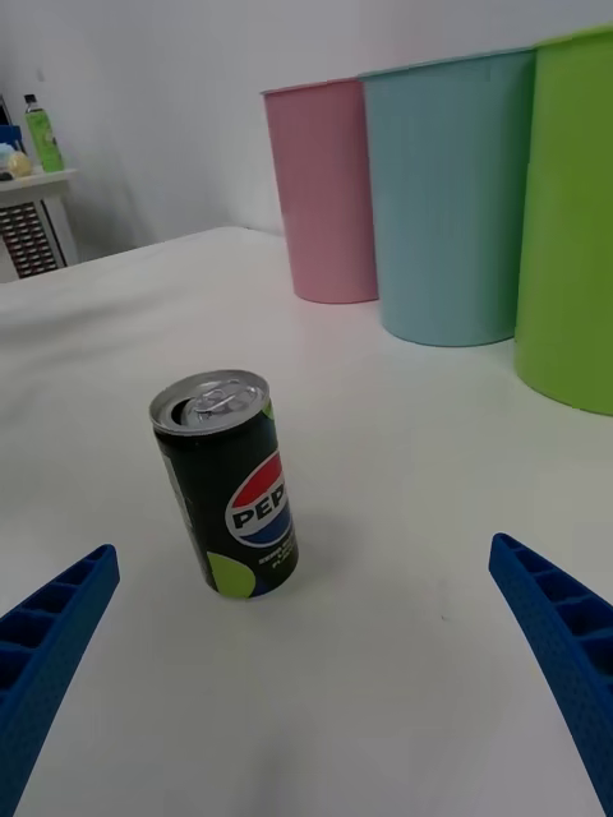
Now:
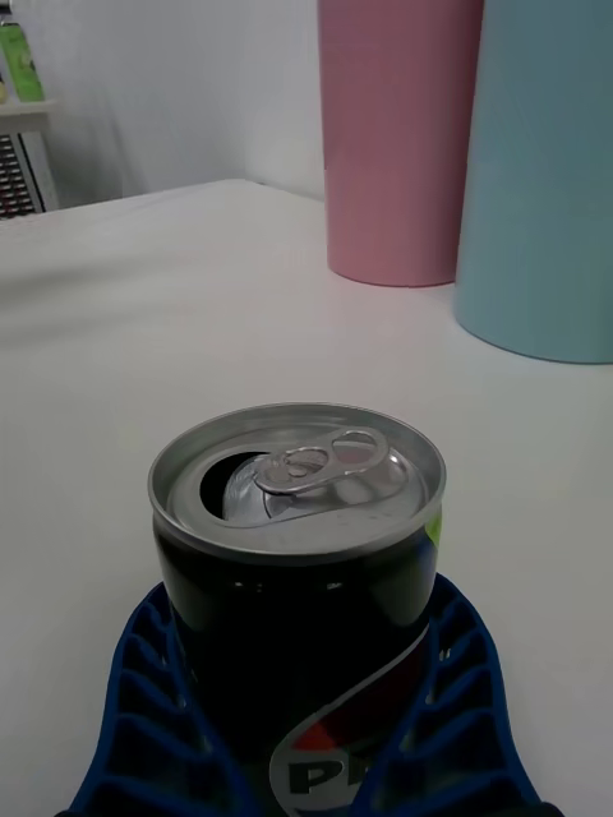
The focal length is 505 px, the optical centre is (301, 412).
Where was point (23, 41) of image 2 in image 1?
[46, 122]
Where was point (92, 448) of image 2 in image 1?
[118, 420]
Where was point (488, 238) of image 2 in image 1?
[387, 262]
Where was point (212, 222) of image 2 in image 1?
[207, 265]
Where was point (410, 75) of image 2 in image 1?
[330, 154]
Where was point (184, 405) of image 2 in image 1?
hidden
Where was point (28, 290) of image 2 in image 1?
[65, 325]
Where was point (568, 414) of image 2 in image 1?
[440, 377]
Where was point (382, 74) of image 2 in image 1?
[311, 154]
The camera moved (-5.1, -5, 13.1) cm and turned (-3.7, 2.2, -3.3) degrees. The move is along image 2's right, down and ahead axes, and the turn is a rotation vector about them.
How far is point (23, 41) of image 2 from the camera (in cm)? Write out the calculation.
In image 1: (46, 122)
Lens distortion: too large to triangulate
Depth by eye: about 131.3 cm
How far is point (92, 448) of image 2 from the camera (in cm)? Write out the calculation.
In image 1: (118, 420)
Lens distortion: small
Corrected for the turn = (118, 420) rotated by (3.7, -2.2, 3.3) degrees = (96, 376)
Disparity in y = 376 - 448 = -72 px
Pixels from centre = 376 - 412 = -36 px
Depth = (focal length * move down - pixels from centre * move ahead) / disparity = (505 * (-5) - (-36) * 13.1) / (-72) = (-2525 - (-471.6)) / (-72) = -2053.4 / (-72) = 28.5 cm
